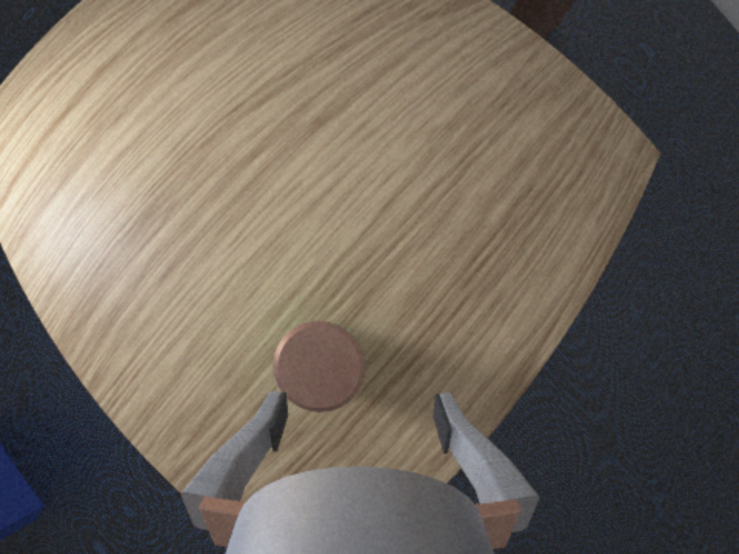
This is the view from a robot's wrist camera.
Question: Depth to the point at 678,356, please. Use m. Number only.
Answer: 1.124

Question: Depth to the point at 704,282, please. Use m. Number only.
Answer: 1.182

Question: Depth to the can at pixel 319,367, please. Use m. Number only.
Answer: 0.247

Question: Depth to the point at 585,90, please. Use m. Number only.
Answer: 0.443

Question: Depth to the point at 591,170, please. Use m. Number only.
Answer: 0.422

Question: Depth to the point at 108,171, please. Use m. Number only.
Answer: 0.376

